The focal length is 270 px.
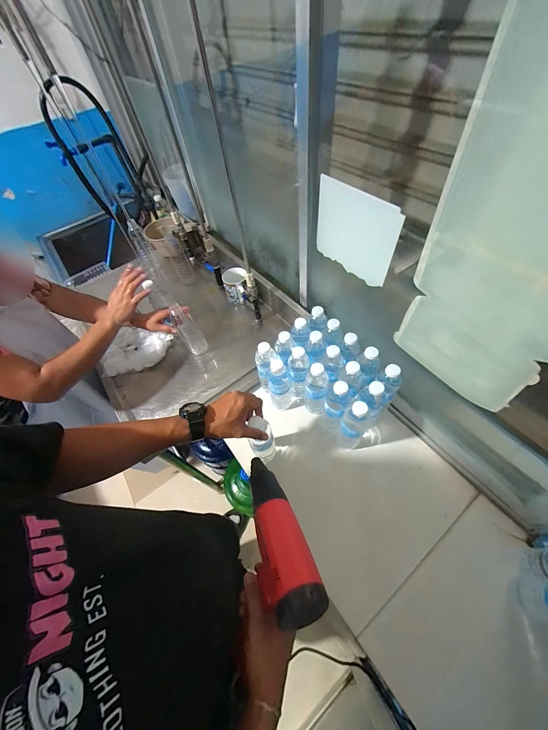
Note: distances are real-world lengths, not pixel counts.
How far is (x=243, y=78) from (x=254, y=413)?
915 mm

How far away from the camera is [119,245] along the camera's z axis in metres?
1.244

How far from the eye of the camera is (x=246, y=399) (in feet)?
1.748

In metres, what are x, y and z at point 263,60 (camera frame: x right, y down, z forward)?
(-0.028, -0.811, 0.713)

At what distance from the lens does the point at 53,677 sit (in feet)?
0.610

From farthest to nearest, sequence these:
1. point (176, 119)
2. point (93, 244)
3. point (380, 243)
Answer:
point (93, 244)
point (176, 119)
point (380, 243)

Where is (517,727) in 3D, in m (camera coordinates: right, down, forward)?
(0.422, 0.631, 0.458)

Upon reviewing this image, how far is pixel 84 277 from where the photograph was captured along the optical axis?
1079 mm

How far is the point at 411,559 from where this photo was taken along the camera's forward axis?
0.559 meters

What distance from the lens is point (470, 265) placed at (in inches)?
15.67

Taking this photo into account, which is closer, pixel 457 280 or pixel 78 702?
pixel 78 702

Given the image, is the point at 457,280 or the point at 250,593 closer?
the point at 250,593

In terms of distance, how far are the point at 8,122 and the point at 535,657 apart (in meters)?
2.315

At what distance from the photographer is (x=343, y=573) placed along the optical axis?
1.865ft

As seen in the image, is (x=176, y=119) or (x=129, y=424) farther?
(x=176, y=119)

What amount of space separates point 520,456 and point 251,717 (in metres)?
0.749

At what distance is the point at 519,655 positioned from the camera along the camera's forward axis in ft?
1.712

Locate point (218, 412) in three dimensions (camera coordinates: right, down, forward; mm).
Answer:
(-104, 92, 504)

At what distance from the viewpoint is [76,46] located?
1050 millimetres

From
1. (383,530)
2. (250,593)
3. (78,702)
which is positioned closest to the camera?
(78,702)

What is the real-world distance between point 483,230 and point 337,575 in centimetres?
68.5

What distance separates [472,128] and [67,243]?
172.8 cm

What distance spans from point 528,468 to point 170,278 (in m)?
1.375
